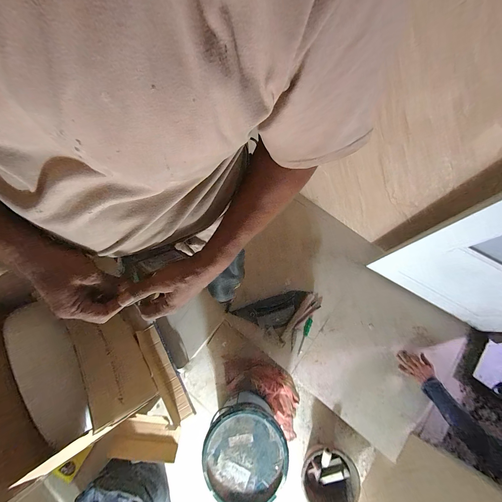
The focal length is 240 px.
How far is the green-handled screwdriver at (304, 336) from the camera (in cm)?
118.3
